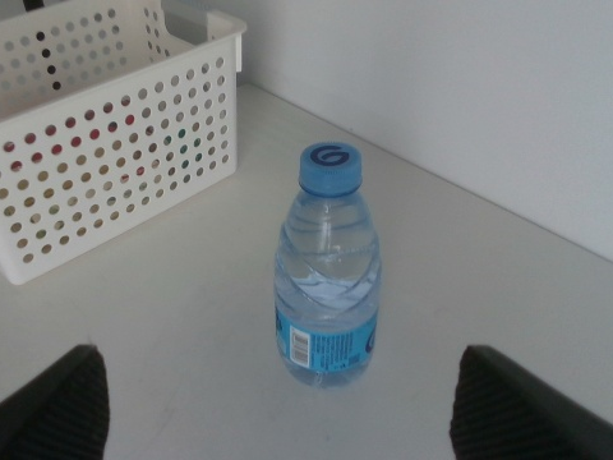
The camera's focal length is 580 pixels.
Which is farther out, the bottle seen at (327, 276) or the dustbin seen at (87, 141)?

The dustbin.

